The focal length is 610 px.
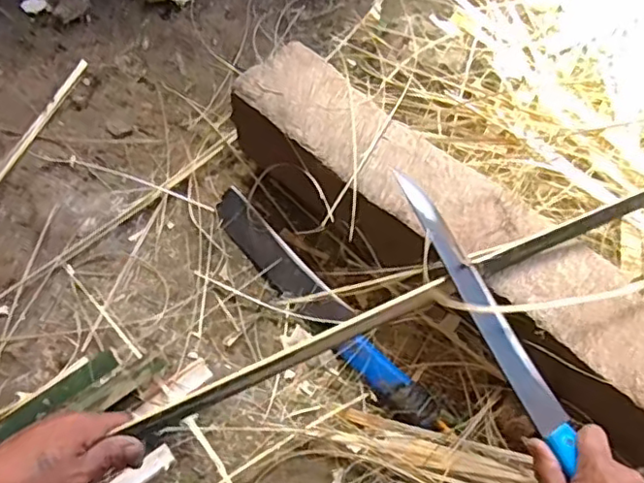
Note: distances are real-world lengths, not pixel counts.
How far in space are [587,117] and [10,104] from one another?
2.469 ft

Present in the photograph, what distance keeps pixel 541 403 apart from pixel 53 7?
84.2 cm

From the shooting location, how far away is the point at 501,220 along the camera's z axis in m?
0.62

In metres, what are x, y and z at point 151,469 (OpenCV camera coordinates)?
(-0.169, 0.227, 0.607)

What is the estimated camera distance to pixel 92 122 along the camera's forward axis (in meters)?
0.81

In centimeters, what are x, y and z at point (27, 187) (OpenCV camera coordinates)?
(-36.4, -6.7, 75.6)

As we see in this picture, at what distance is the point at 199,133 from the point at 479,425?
503mm

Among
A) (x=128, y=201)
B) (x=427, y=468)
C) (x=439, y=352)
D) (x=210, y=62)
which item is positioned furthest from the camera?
(x=210, y=62)

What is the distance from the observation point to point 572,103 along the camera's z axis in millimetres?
805

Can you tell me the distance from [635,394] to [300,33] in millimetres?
658

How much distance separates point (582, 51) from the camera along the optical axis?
870 mm

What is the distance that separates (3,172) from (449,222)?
1.790 ft

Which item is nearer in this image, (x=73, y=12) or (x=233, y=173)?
(x=233, y=173)

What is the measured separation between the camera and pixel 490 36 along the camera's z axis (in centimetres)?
86.2

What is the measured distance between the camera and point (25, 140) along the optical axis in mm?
769

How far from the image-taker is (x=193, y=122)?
2.723ft

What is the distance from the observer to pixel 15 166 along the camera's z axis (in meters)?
0.76

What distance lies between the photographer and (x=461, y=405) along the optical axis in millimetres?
671

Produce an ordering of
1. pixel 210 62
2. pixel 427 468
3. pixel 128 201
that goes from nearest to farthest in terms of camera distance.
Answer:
pixel 427 468 < pixel 128 201 < pixel 210 62

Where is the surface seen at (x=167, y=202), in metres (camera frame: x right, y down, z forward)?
(-0.195, -0.050, 0.769)

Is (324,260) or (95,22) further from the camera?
(95,22)

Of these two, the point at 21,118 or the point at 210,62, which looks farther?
the point at 210,62

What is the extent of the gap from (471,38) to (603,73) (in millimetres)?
187
